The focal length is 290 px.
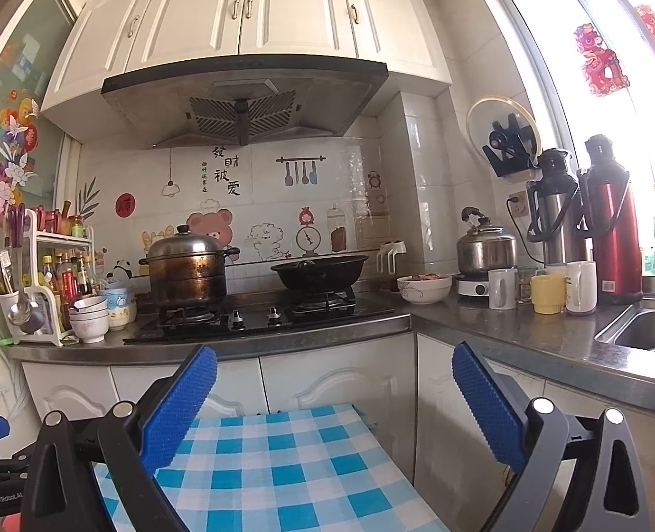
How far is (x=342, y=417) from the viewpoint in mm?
626

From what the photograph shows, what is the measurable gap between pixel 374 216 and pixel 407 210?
19.4cm

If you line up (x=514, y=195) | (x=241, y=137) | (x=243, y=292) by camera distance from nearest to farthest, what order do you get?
1. (x=514, y=195)
2. (x=241, y=137)
3. (x=243, y=292)

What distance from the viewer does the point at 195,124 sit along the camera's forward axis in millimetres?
966

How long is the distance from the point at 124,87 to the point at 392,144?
1060 millimetres

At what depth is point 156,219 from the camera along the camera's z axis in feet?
3.495

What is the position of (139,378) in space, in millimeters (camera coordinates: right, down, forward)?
(-475, 284, 586)

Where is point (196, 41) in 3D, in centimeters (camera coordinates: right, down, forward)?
(-46.0, -76.9, 70.6)

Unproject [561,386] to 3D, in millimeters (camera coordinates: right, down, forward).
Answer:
(345, 181, 303)

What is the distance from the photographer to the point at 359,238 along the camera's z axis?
50.15 inches

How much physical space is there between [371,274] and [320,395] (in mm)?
646

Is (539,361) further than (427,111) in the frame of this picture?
No

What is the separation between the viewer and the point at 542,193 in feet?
2.075

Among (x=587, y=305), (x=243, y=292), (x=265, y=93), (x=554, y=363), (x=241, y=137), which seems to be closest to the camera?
(x=554, y=363)

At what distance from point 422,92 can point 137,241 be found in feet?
4.446

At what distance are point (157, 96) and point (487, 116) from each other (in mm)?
1134

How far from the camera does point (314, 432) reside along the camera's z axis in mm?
569

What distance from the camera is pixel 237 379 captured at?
0.648m

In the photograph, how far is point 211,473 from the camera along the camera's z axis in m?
0.412

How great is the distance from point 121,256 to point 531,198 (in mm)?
1502

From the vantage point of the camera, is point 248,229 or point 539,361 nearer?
point 539,361

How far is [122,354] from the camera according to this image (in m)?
0.555

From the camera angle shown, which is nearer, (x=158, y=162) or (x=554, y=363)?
(x=554, y=363)
